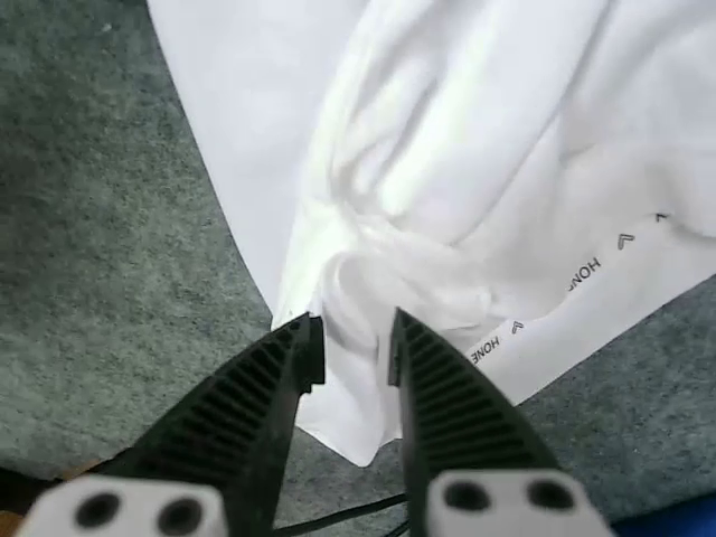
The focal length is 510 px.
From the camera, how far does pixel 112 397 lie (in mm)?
239

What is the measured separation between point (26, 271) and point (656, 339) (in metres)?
0.247

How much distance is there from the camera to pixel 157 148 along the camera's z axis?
6.69 inches

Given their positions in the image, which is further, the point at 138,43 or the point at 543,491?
the point at 138,43

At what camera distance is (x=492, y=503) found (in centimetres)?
7.3

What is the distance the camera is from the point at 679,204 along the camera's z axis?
0.156 metres

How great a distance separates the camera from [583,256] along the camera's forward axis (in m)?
0.168

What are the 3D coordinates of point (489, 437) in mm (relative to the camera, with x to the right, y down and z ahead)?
(24, 31, 89)

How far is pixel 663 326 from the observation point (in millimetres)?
189

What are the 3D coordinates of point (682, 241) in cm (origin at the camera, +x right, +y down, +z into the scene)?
(10.6, -0.7, 16.2)

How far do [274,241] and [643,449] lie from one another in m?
0.191

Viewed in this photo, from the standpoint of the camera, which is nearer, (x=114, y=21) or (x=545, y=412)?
(x=114, y=21)

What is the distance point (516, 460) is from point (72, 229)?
0.176 metres

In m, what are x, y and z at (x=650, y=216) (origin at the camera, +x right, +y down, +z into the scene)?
(0.094, -0.014, 0.160)

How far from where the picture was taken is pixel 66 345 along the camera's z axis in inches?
8.79

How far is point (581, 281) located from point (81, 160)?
176 mm

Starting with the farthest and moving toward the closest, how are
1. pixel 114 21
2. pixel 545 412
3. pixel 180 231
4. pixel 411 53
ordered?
pixel 545 412
pixel 180 231
pixel 114 21
pixel 411 53

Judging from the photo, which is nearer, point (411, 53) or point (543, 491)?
point (543, 491)

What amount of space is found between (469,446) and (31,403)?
0.240 meters

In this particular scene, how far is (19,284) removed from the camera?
0.684 ft

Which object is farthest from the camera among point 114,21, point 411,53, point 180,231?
point 180,231

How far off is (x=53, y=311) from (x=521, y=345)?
0.627ft

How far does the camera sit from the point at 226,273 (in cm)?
19.3
